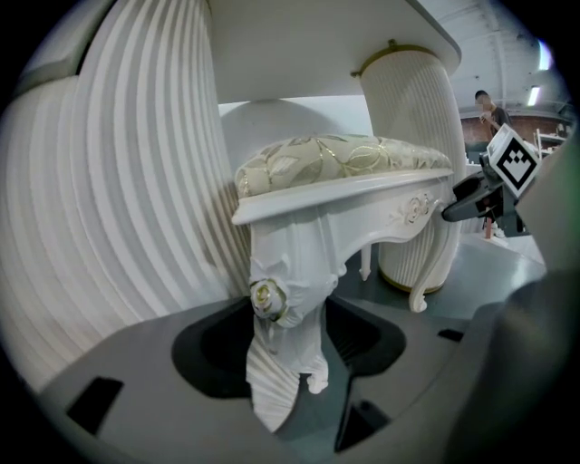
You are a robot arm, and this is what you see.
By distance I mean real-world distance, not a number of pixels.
| d(the spot at pixel (x=364, y=122), the spot at pixel (x=232, y=119)) | 592 mm |
| range to the spot at pixel (x=268, y=107) | 399 mm |
| measured depth of the spot at pixel (x=364, y=122) | 510 mm |
